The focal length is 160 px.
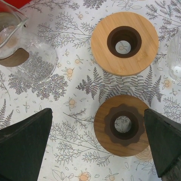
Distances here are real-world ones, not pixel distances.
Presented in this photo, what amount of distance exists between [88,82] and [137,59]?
0.10 metres

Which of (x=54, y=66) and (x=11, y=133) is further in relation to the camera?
(x=54, y=66)

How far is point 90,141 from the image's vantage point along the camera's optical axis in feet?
0.95

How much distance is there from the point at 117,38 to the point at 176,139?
253 millimetres

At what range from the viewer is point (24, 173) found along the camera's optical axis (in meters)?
0.10

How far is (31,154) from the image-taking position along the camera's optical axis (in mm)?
106

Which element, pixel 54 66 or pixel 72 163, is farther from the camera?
pixel 54 66

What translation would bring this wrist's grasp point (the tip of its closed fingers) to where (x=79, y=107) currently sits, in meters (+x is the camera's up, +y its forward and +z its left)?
(-0.012, 0.154, 0.026)

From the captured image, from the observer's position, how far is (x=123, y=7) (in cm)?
32.7

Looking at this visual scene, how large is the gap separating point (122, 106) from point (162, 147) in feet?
0.54

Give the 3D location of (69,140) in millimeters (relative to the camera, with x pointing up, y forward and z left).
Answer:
(-90, 295, 38)

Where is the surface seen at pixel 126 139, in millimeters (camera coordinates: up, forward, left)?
(-79, 259, -59)

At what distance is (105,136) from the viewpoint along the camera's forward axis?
0.26 meters

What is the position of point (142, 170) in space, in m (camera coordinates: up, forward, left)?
(-0.137, 0.272, -0.089)

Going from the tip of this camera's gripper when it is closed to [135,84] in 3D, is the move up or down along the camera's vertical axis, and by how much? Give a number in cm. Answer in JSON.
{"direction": "up", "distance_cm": 3.2}

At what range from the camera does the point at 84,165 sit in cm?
28.5

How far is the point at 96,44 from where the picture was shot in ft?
0.96

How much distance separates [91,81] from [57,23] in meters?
0.14

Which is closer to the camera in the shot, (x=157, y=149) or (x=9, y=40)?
(x=157, y=149)

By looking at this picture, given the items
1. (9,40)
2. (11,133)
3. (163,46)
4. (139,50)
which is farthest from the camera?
(163,46)

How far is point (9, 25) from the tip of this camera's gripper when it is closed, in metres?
0.15

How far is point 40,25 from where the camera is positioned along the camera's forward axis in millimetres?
342

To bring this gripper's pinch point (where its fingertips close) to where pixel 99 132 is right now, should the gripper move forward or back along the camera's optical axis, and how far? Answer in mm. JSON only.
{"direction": "forward", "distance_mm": 117}

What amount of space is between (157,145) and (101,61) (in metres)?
0.20

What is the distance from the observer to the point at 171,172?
0.09 m

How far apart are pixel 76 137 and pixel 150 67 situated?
188mm

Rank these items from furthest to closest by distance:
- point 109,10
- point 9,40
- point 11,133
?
point 109,10 → point 9,40 → point 11,133
